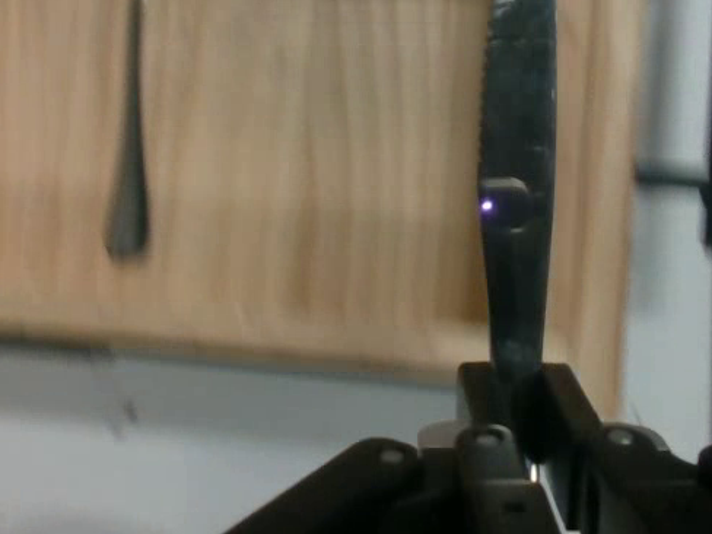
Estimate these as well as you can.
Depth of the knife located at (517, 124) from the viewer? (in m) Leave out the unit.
0.17

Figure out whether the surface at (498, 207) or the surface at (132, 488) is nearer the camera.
surface at (498, 207)

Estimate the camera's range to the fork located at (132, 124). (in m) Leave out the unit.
0.42

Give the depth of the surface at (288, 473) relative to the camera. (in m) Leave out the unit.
0.41

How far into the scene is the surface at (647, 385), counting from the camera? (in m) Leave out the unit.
0.40

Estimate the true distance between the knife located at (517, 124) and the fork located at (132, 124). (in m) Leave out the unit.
0.29

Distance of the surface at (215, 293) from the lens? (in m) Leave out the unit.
0.41

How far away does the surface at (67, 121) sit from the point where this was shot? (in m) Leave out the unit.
0.43

